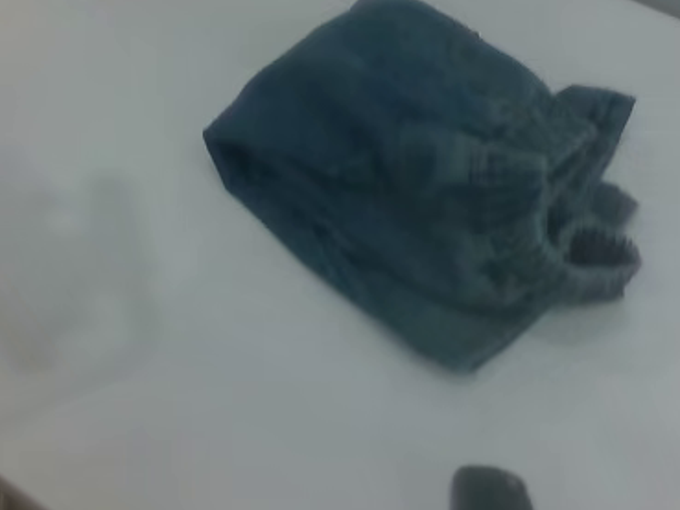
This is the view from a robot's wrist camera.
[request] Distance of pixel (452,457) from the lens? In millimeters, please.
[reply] 622 millimeters
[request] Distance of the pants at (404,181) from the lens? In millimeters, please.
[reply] 675 millimeters
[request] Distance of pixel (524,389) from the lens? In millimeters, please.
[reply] 650 millimeters
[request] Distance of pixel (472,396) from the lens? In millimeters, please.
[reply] 647 millimeters
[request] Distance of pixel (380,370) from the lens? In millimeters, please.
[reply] 657 millimeters
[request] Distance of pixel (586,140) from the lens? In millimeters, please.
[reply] 706 millimeters
